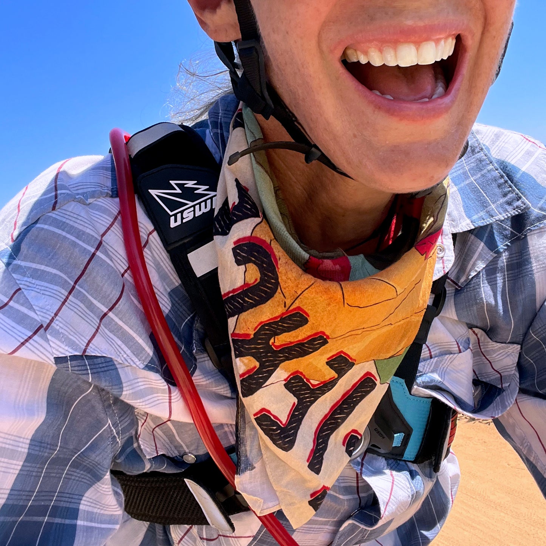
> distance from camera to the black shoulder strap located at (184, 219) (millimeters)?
583
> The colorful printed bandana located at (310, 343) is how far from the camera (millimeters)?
575
